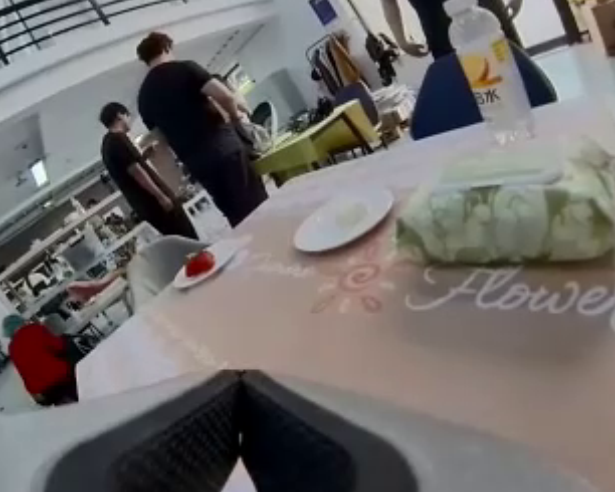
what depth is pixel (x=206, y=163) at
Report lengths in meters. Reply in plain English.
The range from the camera to pixel (x=206, y=163) is 1.67 m.
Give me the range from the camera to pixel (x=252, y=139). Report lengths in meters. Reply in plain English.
In this image, the depth of pixel (x=252, y=139) is roughly 1.85 m.
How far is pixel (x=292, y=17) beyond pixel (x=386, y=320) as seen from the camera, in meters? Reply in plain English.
Taking pixel (x=386, y=320) as the reference, pixel (x=292, y=17) is farther away by 3.68 m.
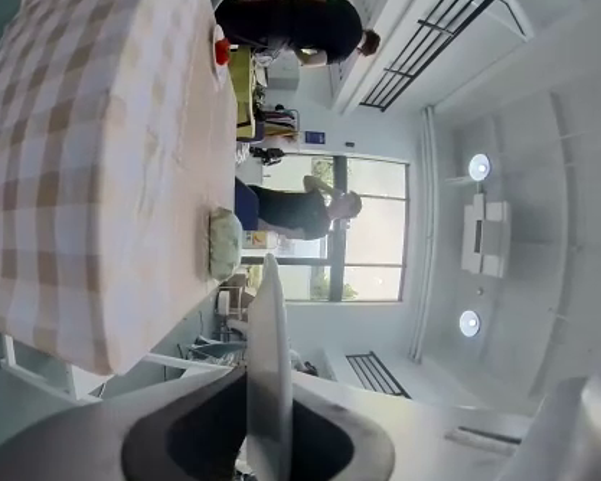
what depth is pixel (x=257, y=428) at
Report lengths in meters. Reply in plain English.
The range from the camera to pixel (x=257, y=428) is 0.08 m.
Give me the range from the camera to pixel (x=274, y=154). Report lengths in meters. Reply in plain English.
In this image, the depth of pixel (x=274, y=154) is roughly 4.36 m.
